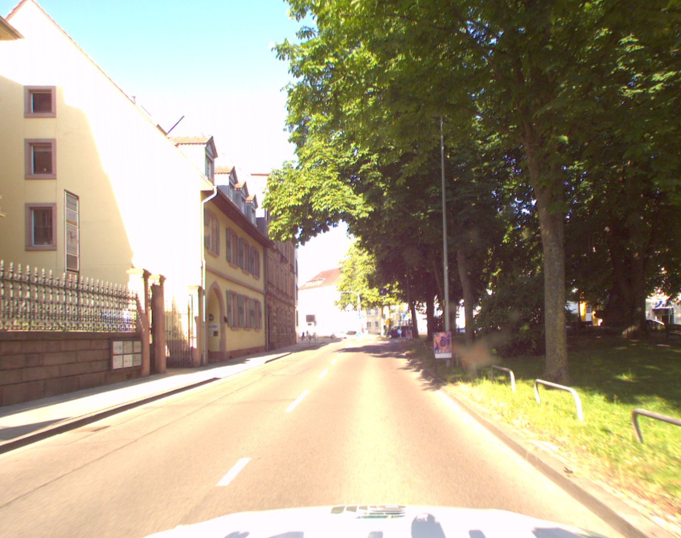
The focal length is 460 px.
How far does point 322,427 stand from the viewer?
6.78m

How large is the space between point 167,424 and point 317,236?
13.6 meters

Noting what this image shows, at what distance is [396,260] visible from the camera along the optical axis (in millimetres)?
36245

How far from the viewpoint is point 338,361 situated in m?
20.8

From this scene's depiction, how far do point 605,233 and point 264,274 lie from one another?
22286 millimetres

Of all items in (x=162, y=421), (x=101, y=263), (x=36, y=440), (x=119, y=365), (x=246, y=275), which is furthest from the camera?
(x=246, y=275)

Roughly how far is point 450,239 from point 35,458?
15641mm

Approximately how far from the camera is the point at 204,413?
8546mm

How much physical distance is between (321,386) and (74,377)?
614 centimetres

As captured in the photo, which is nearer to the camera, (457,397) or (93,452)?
(93,452)

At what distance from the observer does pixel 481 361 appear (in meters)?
15.8

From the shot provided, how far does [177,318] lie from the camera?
2058 centimetres

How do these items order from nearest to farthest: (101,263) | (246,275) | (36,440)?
1. (36,440)
2. (101,263)
3. (246,275)

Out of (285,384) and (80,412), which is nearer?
(80,412)

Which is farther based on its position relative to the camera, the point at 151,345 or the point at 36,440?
the point at 151,345

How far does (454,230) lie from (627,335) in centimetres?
963

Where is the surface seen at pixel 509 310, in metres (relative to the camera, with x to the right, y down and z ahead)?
(6.10, 1.47, 16.19)

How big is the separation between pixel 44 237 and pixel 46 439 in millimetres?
19303

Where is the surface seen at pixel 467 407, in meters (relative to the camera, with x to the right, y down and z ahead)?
(2.34, 2.51, 8.06)

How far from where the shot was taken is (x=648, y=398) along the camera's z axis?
23.6ft

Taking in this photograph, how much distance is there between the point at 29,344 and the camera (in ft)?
33.2

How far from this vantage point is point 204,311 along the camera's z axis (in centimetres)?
2058

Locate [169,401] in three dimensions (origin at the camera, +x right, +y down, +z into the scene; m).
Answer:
(-3.87, 2.99, 10.30)
